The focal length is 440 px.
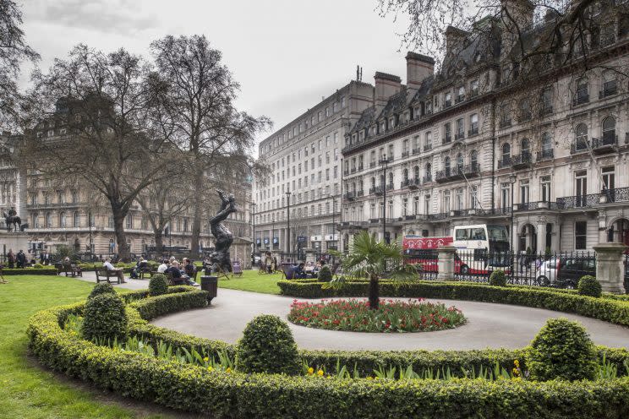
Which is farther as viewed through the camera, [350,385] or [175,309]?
[175,309]

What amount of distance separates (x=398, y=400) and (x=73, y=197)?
82374 mm

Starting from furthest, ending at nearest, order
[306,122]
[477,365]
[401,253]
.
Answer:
1. [306,122]
2. [401,253]
3. [477,365]

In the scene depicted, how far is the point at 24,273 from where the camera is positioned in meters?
30.2

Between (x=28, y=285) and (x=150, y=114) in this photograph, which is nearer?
(x=28, y=285)

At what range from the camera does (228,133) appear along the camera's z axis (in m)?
39.9

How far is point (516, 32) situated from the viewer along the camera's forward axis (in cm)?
1220

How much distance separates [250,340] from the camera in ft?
19.1

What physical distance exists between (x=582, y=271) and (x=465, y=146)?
27.2m

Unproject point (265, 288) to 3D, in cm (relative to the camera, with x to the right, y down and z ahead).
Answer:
(-235, 375, 2112)

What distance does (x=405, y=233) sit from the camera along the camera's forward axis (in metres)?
50.8

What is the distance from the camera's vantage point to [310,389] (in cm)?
512

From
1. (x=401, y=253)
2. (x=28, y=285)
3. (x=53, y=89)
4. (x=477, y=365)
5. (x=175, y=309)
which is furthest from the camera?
(x=53, y=89)

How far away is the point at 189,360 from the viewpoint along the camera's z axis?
6.61 m

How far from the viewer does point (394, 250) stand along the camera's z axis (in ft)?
37.2

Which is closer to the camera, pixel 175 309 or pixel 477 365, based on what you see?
pixel 477 365

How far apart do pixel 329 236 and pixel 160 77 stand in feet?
129

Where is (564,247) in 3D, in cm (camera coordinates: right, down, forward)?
(2006, 302, 3572)

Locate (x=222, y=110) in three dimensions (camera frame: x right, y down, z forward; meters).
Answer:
(-8.13, -8.80, 39.41)

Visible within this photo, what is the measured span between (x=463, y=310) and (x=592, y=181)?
25000 millimetres

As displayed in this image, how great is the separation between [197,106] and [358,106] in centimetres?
3224

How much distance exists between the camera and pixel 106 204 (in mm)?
48656

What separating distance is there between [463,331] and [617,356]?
15.3 feet
